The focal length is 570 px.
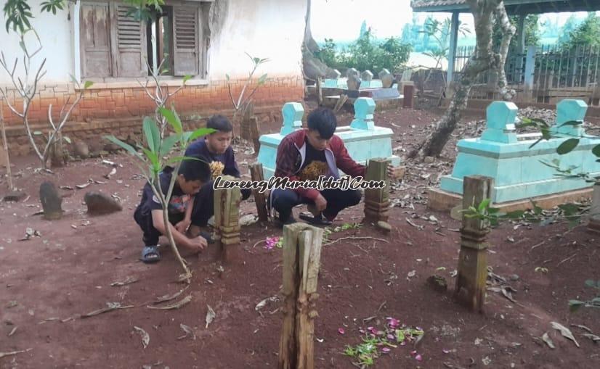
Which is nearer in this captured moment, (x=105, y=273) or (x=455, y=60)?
(x=105, y=273)

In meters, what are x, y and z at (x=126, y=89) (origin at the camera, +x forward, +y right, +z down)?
(9.32, -2.85, -1.56)

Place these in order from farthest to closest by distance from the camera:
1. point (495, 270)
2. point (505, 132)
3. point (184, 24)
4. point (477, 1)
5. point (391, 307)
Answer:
point (184, 24) > point (477, 1) > point (505, 132) > point (495, 270) > point (391, 307)

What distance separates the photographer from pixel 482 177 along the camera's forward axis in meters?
3.48

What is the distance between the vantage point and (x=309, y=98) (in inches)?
576

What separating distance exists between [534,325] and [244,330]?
1.77 metres

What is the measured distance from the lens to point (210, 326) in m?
3.27

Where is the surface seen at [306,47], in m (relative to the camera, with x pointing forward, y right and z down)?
(19.95, 0.24, -4.81)

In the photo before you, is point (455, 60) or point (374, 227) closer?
point (374, 227)

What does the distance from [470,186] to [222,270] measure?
166 centimetres

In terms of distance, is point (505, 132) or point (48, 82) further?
point (48, 82)

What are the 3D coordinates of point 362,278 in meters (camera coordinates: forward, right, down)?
(3.84, 0.42, 0.64)

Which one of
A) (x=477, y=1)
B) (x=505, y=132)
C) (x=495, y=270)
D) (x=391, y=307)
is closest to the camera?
(x=391, y=307)

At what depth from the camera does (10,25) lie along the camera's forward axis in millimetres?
7953

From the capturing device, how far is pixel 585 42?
1544 centimetres

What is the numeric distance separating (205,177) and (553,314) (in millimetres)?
2539

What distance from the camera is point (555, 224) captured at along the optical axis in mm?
5160

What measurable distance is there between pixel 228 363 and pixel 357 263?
4.40 feet

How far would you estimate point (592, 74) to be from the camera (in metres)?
13.5

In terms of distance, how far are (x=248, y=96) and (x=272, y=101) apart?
0.75m

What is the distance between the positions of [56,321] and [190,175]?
129 centimetres

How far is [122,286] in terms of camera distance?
12.4 ft

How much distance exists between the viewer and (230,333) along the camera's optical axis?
10.5ft
